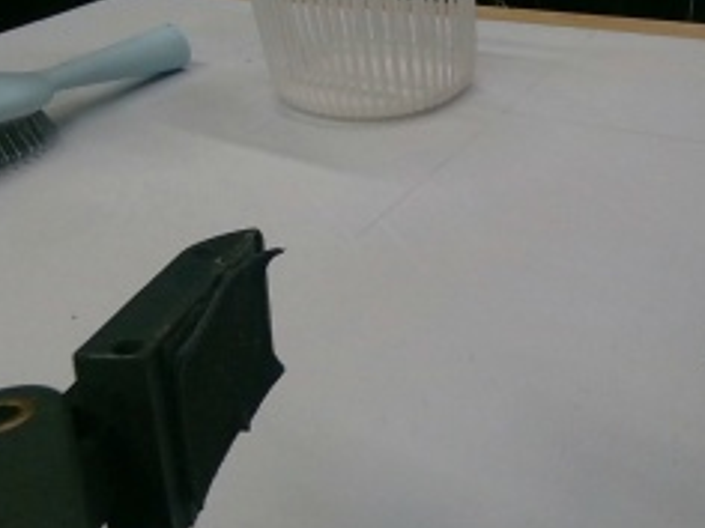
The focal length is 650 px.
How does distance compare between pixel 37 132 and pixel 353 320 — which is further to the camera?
pixel 37 132

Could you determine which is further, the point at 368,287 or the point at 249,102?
the point at 249,102

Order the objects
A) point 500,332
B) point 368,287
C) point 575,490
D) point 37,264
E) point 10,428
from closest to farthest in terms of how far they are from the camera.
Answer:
point 10,428, point 575,490, point 500,332, point 368,287, point 37,264

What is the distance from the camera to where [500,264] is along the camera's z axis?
24.1cm

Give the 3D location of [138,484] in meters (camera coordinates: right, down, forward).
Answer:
(-0.022, 0.023, 0.073)

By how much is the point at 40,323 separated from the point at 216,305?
20.1cm

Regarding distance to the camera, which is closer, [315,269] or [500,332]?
[500,332]

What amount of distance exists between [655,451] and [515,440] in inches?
1.48

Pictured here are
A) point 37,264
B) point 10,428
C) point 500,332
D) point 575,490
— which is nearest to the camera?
point 10,428

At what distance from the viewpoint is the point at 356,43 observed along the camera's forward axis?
12.95 inches

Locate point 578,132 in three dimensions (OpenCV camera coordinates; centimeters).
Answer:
(11.4, -6.7, 31.5)

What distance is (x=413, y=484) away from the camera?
0.564ft

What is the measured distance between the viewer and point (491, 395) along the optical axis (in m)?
0.191

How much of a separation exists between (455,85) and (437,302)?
176mm

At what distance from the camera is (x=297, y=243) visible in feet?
0.897

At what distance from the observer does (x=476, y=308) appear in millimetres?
223

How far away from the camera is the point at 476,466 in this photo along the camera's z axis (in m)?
0.173

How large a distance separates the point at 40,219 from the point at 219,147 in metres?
0.093

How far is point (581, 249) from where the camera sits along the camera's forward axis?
0.240 m

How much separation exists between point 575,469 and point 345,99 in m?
0.244

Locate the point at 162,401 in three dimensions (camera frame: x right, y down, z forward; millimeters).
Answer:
(-19, 14, 72)

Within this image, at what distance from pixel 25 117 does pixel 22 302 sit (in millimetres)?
167

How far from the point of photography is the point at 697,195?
0.256 metres
